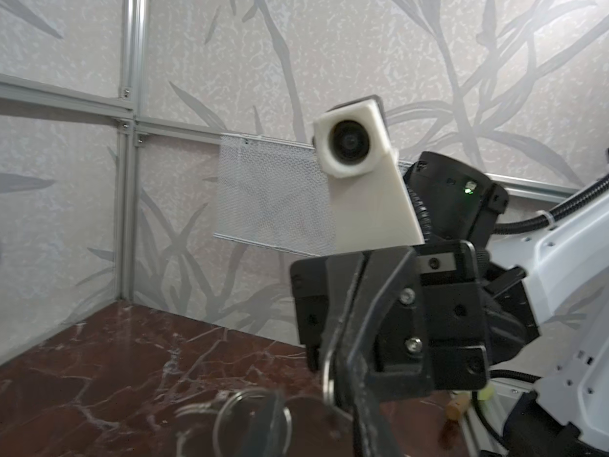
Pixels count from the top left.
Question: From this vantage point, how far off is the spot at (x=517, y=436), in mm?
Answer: 354 mm

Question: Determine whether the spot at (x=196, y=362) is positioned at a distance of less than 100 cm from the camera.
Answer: yes

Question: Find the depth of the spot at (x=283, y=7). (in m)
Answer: 0.64 m

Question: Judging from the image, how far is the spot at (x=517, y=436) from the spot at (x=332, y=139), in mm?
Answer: 382 mm

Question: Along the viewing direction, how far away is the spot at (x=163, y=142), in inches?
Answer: 29 in

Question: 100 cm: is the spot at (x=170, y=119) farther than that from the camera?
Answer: no

